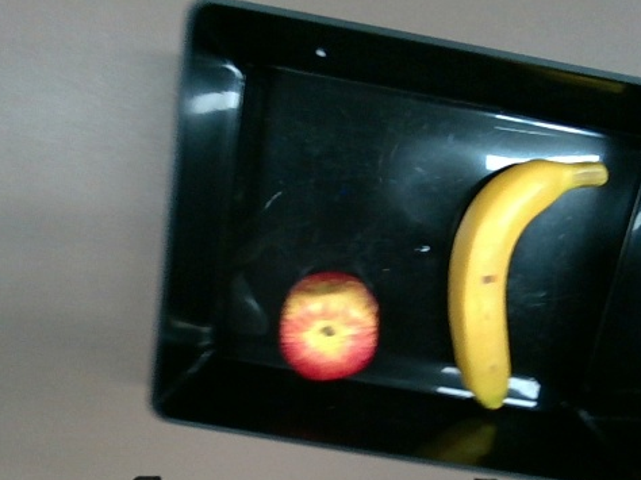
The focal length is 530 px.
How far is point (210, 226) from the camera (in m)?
0.361
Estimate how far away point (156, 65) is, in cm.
36.6
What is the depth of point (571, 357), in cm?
40.7
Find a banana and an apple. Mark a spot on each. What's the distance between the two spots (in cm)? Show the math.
Banana: pixel (525, 188), depth ≈ 34.5 cm
Apple: pixel (329, 315), depth ≈ 33.5 cm
Gap in the image plane ≈ 15.4 cm
Depth gap = 34.5 - 33.5 = 1.0 cm
Straight-line distance = √(gap in the image plane² + depth gap²) = √(15.4² + 1.0²) = 15.4 cm
